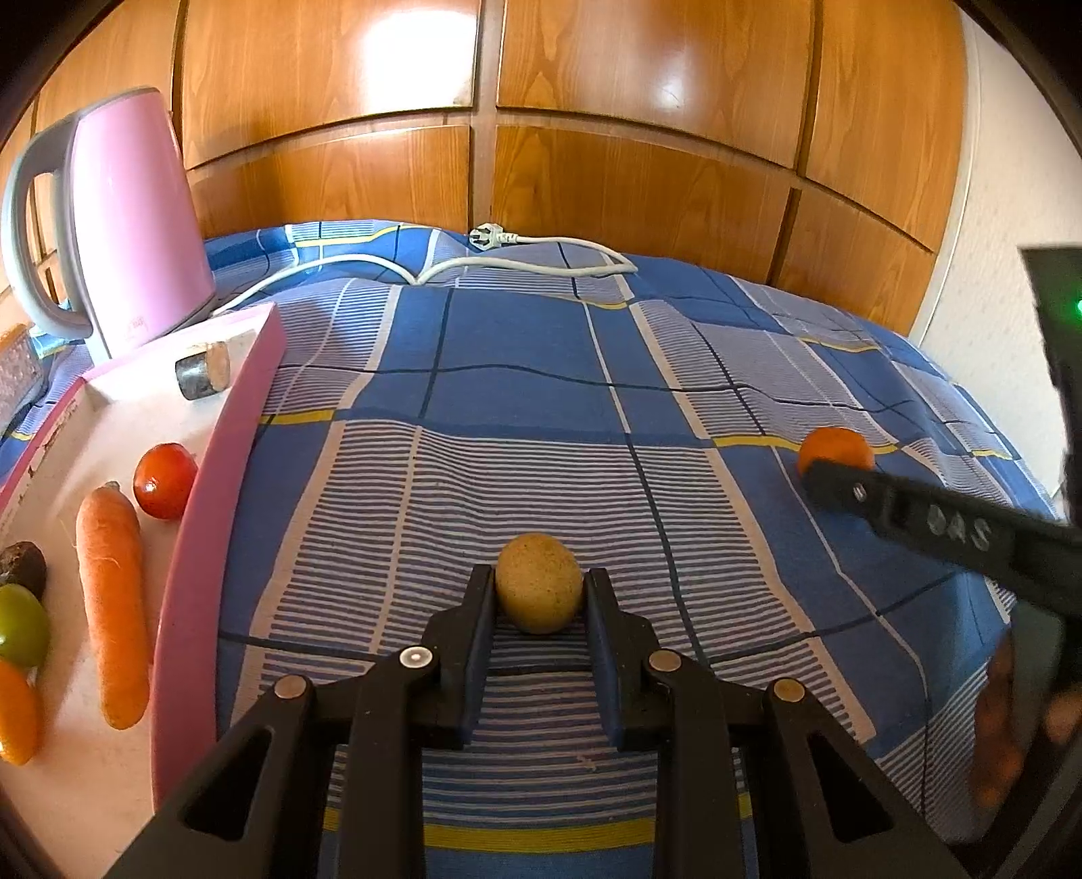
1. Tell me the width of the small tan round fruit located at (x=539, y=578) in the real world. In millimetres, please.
The width of the small tan round fruit located at (x=539, y=578) is 23 mm.
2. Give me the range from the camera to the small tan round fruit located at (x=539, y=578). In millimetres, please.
The distance between the lens and the small tan round fruit located at (x=539, y=578) is 106 mm.
